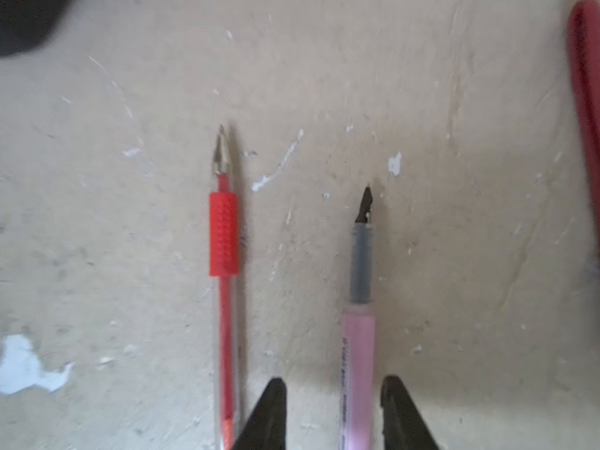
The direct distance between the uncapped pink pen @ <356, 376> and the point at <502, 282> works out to 6 centimetres.
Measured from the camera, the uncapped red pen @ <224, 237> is 13 centimetres away.
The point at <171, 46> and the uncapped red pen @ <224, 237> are 8 centimetres apart.
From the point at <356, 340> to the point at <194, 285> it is 7 centimetres.
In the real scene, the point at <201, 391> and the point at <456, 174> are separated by 12 centimetres, point to point.
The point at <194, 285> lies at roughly 14 centimetres from the camera.
